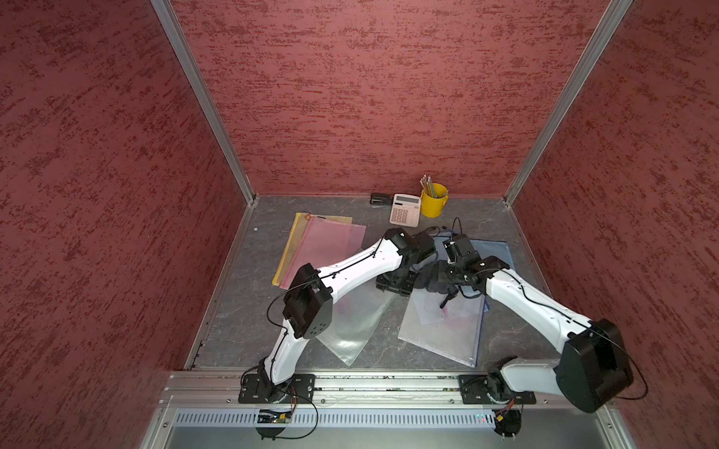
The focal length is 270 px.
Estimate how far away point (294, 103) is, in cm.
92.5
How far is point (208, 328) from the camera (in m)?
0.888
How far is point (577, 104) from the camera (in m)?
0.876
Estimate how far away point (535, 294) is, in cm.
51.4
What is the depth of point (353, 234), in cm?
109.9
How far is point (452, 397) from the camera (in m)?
0.744
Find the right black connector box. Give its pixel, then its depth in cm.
(510, 421), 72.5 cm
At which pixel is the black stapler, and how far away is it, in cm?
(377, 199), 120.4 cm
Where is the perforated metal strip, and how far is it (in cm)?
(228, 418), 71.5 cm
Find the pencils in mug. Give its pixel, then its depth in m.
(426, 183), 1.056 m
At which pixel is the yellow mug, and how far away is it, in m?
(431, 206), 1.123 m
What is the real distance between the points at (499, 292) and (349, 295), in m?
0.496
